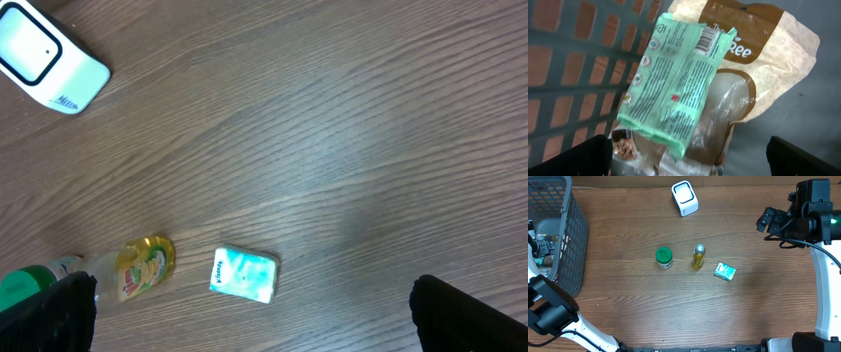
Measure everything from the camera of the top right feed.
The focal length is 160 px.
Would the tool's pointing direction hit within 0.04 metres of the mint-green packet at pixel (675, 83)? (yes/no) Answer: Yes
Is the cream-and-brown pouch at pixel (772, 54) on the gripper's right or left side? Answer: Right
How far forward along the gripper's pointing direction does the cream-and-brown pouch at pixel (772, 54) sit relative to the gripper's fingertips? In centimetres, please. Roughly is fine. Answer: 7 centimetres
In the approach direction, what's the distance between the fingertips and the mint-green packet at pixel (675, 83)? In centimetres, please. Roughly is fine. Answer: 6 centimetres
